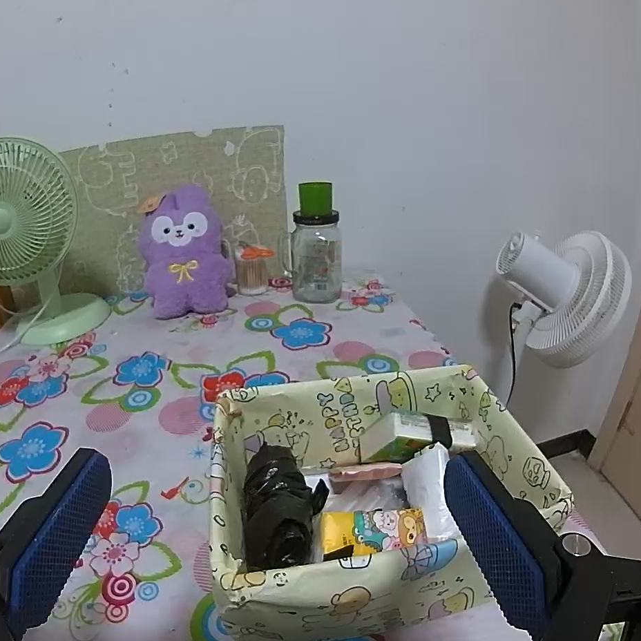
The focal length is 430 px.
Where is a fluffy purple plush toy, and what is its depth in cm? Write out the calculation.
Pixel: (189, 271)
Edge pixels: (144, 258), (220, 245)
Size in the image = √((220 - 144)² + (258 - 245)²) = 77 px
Real size ≈ 12.5 cm
Depth = focal length × real size / size in the image = 430 × 12.5 / 77 = 69.8 cm
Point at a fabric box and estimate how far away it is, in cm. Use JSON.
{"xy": [354, 596], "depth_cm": 16.6}
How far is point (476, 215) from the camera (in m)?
0.79
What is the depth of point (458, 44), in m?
0.62
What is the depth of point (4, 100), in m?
0.57
